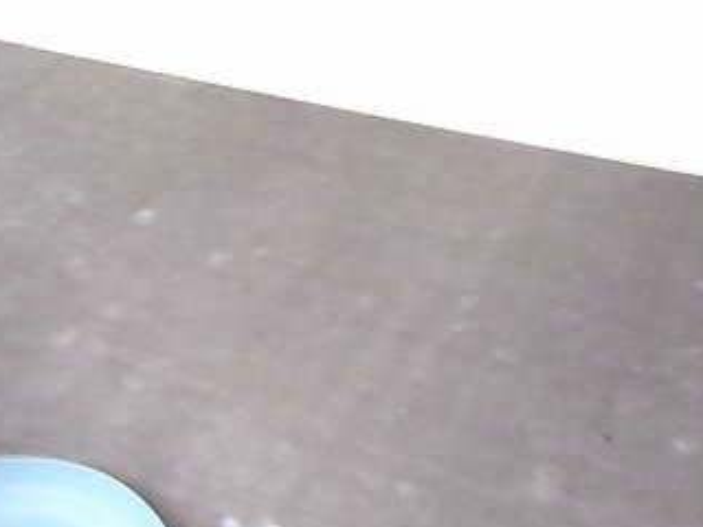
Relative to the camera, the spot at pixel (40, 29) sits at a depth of 948 mm.
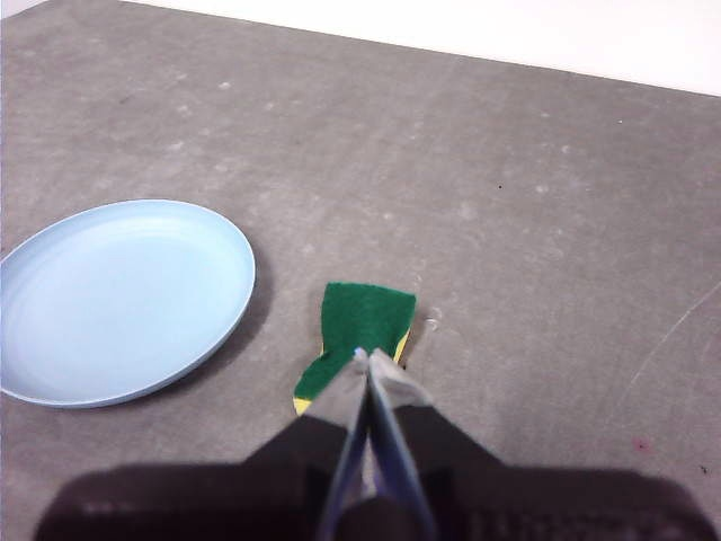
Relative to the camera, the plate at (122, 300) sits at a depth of 397 mm.
